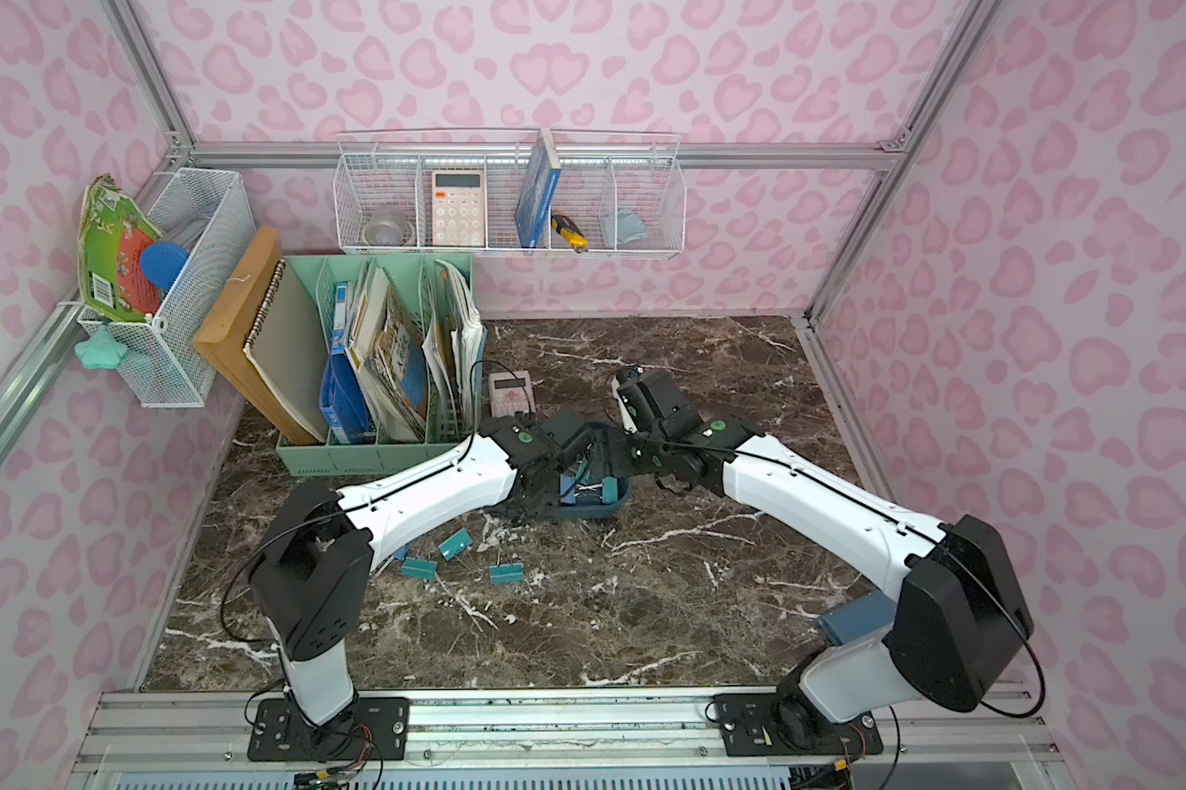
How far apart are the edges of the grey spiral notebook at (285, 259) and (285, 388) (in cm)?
22.4
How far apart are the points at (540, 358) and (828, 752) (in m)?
0.747
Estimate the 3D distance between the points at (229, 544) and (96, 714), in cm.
25.8
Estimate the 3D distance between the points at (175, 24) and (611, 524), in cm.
100.0
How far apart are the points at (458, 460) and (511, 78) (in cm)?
64.3
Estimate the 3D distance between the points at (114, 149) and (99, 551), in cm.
56.1
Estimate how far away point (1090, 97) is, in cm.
68.7
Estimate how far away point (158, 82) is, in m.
0.860
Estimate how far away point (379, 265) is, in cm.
95.6
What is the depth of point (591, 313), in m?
1.238
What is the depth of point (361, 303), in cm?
89.0
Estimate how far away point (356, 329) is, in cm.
86.0
